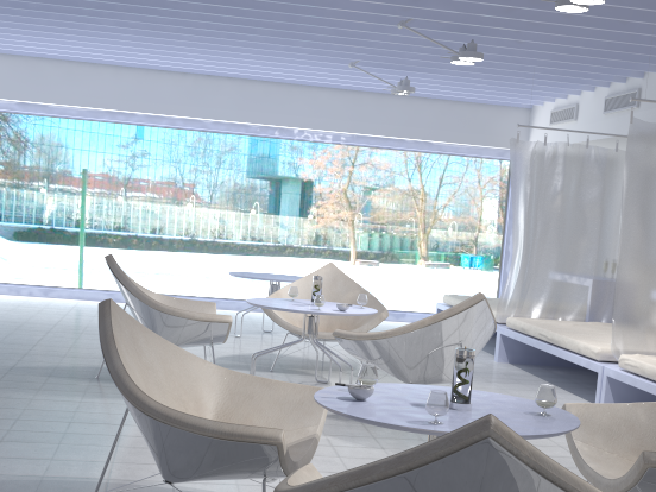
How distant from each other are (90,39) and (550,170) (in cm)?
422

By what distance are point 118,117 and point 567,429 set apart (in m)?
8.87

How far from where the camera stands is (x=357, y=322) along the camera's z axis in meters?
7.60

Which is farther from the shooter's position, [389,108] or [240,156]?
[240,156]

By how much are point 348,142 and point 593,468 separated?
822 centimetres

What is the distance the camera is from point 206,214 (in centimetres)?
1298

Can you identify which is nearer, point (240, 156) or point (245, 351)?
point (245, 351)

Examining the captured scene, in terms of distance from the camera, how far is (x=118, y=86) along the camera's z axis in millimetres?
11040

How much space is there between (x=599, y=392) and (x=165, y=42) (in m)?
4.94

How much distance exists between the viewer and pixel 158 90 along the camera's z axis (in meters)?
11.1

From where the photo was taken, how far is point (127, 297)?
6256 millimetres

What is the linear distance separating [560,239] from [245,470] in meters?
6.14

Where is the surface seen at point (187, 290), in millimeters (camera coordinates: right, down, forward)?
(-1731, 551, 12982)

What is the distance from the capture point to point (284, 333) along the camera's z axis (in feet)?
31.6

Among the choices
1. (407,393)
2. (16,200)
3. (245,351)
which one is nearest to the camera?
(407,393)

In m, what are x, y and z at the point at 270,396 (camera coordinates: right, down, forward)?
(-0.21, 0.55, 3.80)

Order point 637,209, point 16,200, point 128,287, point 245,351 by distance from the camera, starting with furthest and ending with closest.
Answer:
point 16,200 > point 245,351 > point 637,209 > point 128,287

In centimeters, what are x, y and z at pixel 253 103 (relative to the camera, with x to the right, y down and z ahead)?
(-78, -149, 1124)

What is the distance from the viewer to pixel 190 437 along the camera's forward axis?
3.03m

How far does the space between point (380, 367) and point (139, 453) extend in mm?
1701

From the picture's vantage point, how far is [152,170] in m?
12.9

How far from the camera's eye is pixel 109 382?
629 centimetres

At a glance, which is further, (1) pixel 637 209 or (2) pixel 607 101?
(2) pixel 607 101
